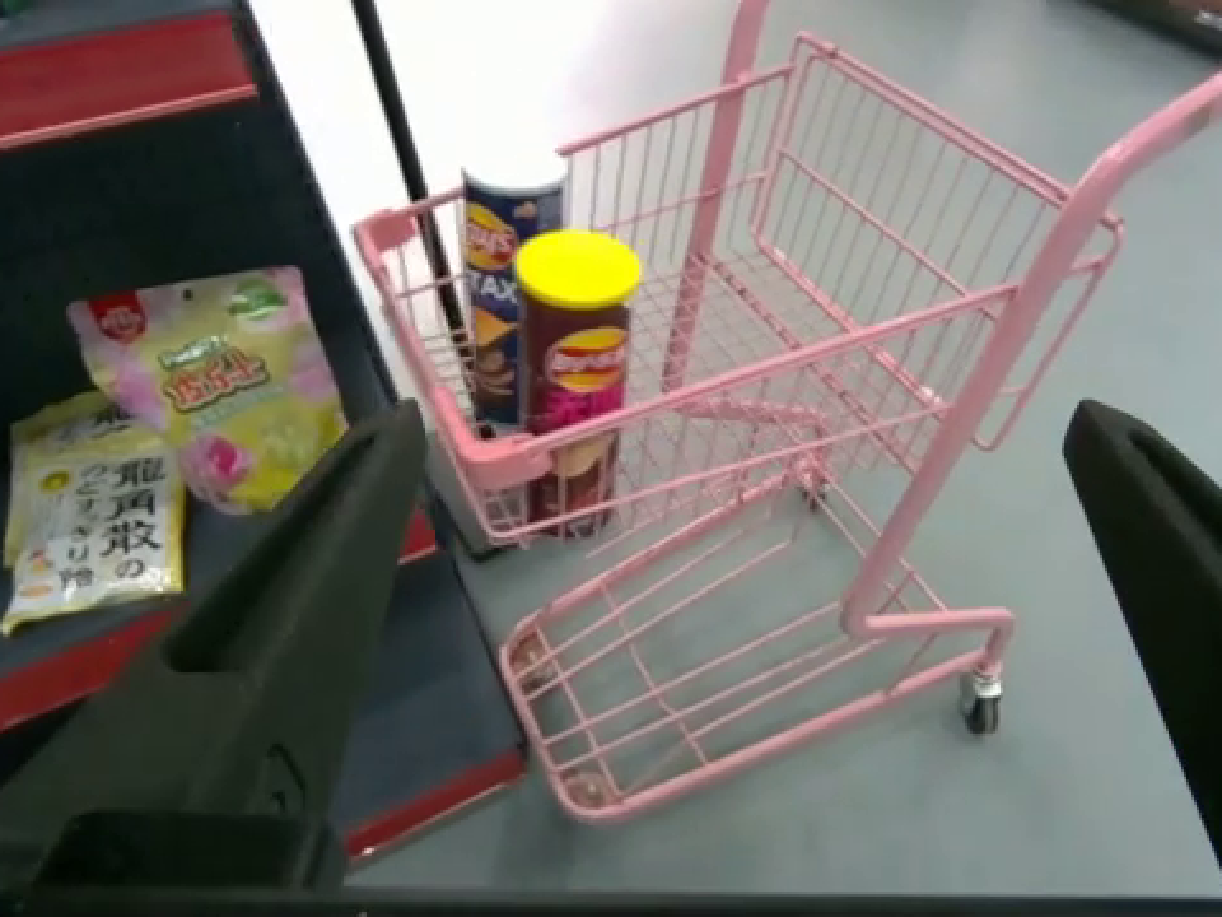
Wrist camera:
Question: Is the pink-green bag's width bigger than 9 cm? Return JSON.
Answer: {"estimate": true}

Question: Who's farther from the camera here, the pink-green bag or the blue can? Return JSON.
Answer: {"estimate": "pink-green bag"}

